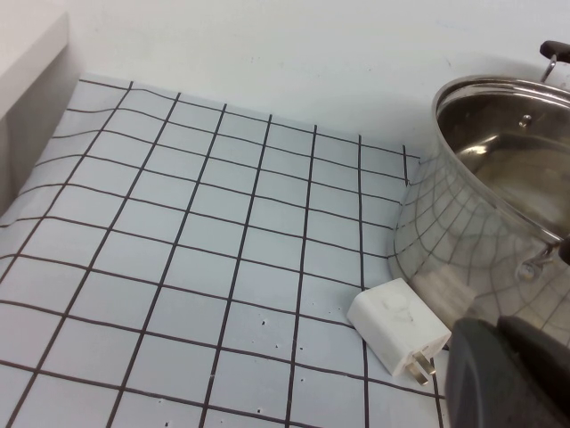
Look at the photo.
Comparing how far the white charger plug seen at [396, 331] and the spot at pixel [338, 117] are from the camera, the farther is the spot at pixel [338, 117].
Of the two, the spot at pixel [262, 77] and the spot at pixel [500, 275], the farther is the spot at pixel [262, 77].
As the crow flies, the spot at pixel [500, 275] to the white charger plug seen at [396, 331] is 75 mm.
